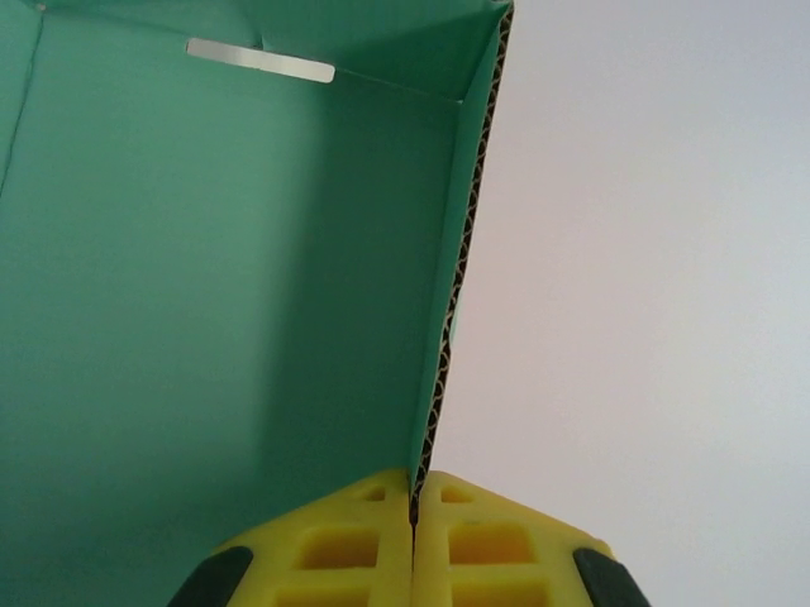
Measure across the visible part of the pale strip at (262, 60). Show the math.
Physical span ~ 3.6 cm
Edge pixels: (186, 45), (335, 75)
Span in pixels = sqrt((335 - 186)**2 + (75 - 45)**2) = 152 px
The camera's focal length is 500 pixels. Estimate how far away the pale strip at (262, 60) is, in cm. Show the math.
Depth = focal length * physical span / span in pixels = 500 * 3.6 / 152 = 11.8 cm
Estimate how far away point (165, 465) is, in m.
0.11
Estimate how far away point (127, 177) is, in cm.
11.4
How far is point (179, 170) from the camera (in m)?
0.12
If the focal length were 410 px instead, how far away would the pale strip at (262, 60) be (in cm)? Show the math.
Depth = focal length * physical span / span in pixels = 410 * 3.6 / 152 = 9.7 cm
